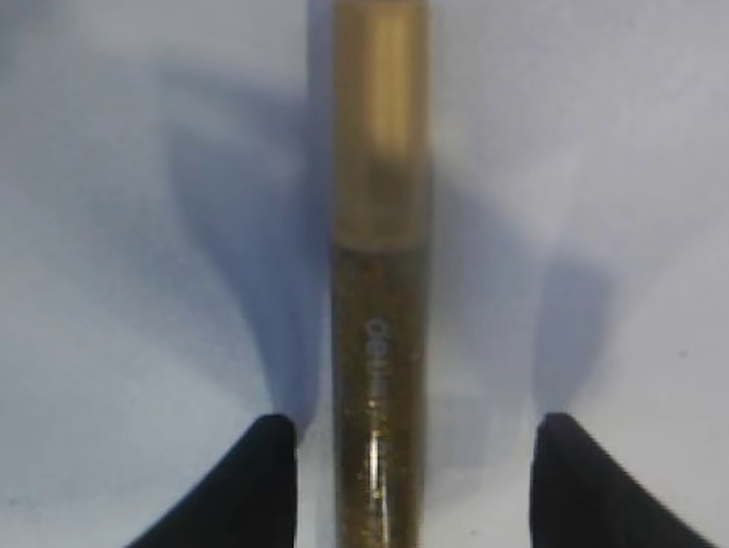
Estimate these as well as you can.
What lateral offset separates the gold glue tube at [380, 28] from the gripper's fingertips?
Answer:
Left by 0.2 inches
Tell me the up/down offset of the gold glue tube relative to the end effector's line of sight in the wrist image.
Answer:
Up by 2.6 inches
